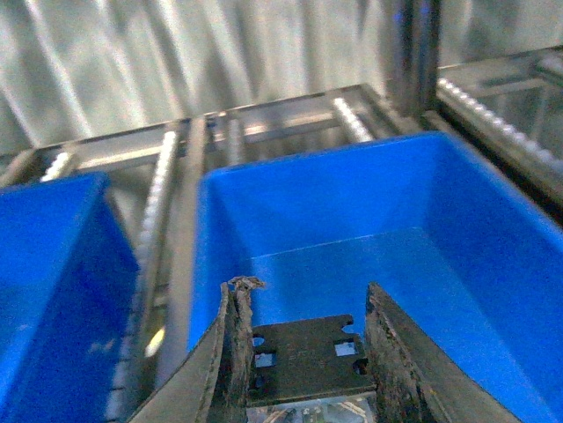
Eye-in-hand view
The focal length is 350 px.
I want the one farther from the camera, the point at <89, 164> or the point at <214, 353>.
The point at <89, 164>
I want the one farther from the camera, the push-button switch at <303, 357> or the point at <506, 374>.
The point at <506, 374>
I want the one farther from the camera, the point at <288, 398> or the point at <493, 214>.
The point at <493, 214>
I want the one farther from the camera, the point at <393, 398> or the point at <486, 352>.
The point at <486, 352>
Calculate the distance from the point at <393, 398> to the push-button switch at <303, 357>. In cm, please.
Approximately 2.4 cm
